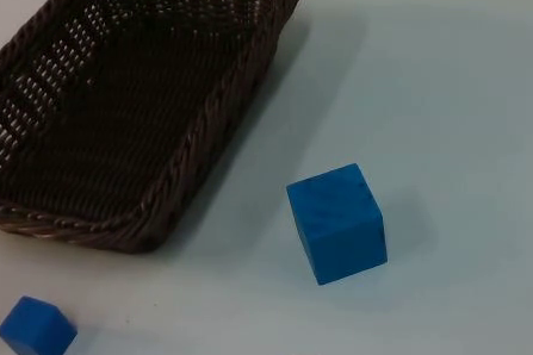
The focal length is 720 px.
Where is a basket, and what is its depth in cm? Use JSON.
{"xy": [229, 103], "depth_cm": 52.3}
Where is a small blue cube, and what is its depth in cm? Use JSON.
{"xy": [38, 330], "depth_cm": 43.7}
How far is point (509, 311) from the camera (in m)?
0.449
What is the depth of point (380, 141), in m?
0.555
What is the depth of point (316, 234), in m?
0.437
